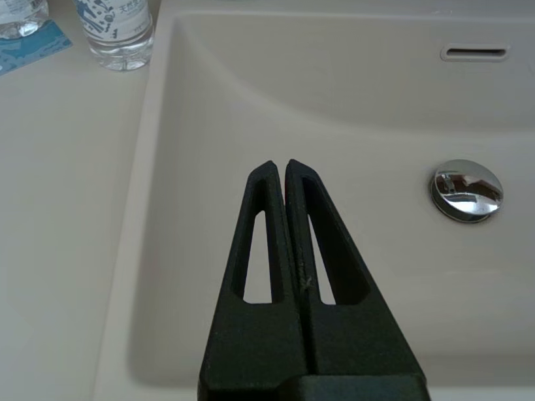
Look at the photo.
The true width of the chrome drain plug at pixel 466,189 is 7.0 cm.
In camera coordinates, the chrome drain plug at pixel 466,189 has a depth of 41.8 cm.
The basin at pixel 347,104 sits 44.9 cm from the camera.
From the chrome drain plug at pixel 466,189 to the basin at pixel 347,104 it is 14.7 cm.
